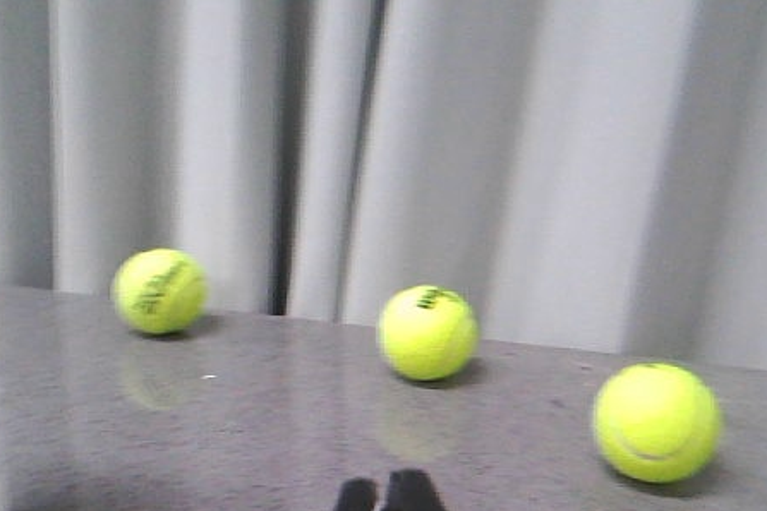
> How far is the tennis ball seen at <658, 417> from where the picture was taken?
Looking through the camera, the tennis ball seen at <658, 417> is about 44.6 centimetres away.
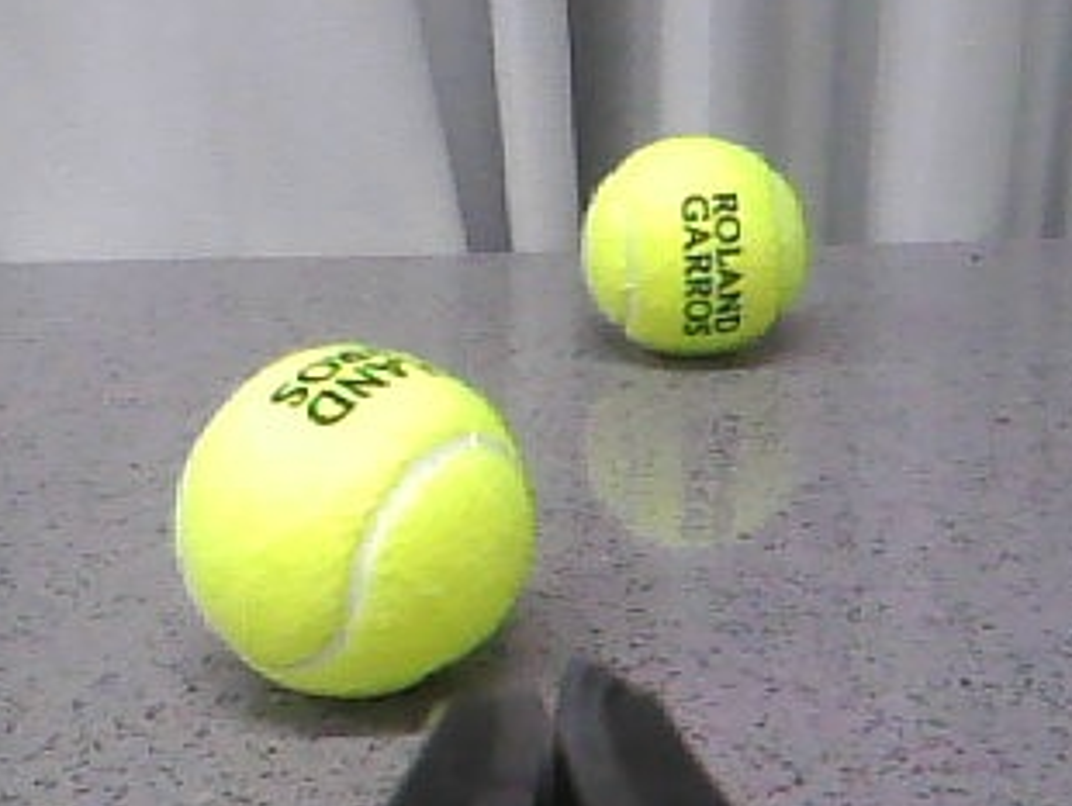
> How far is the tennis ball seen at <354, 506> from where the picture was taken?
Looking through the camera, the tennis ball seen at <354, 506> is about 30.0 centimetres away.
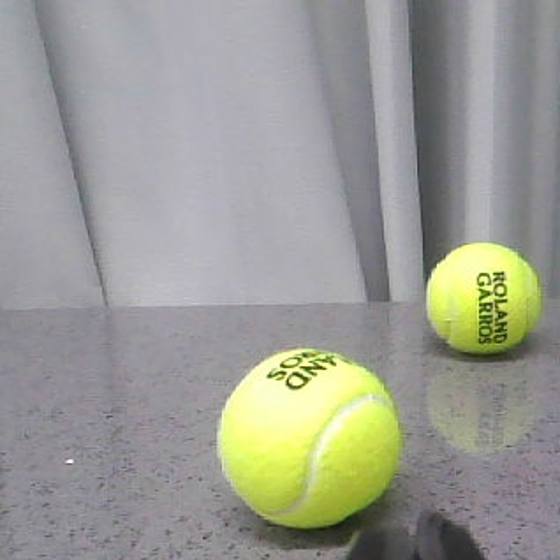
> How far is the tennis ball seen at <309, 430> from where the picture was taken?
Looking through the camera, the tennis ball seen at <309, 430> is about 30.0 centimetres away.
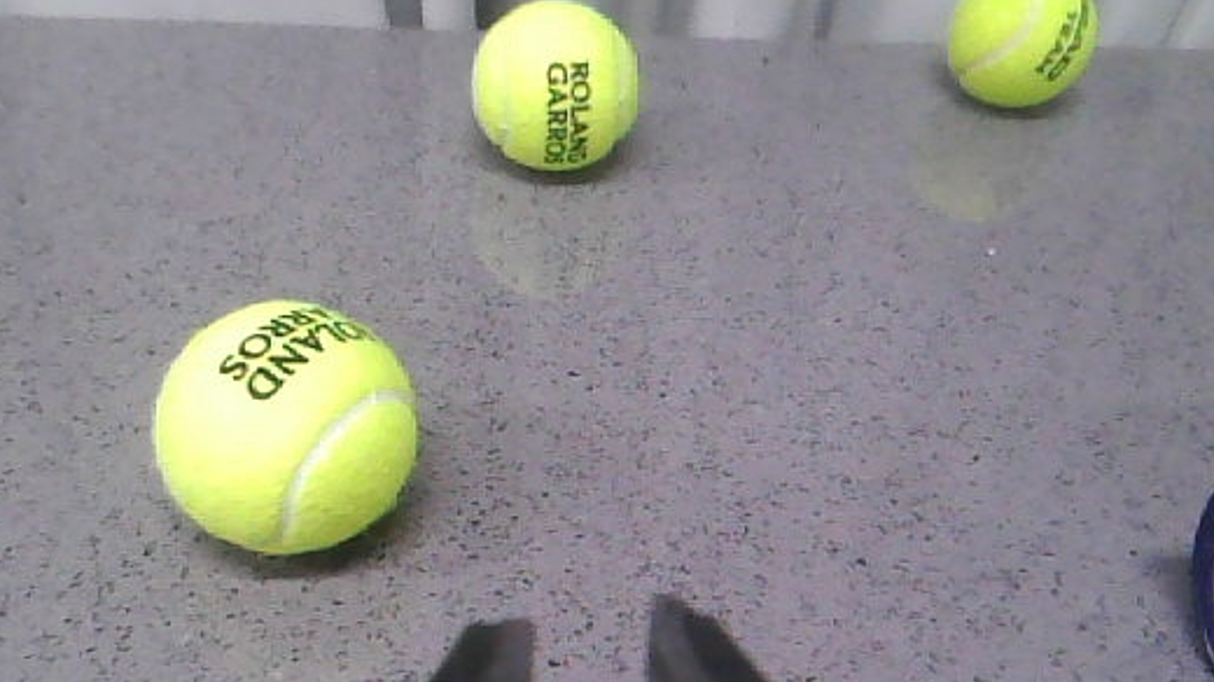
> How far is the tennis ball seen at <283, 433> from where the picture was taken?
Looking through the camera, the tennis ball seen at <283, 433> is about 28.2 centimetres away.
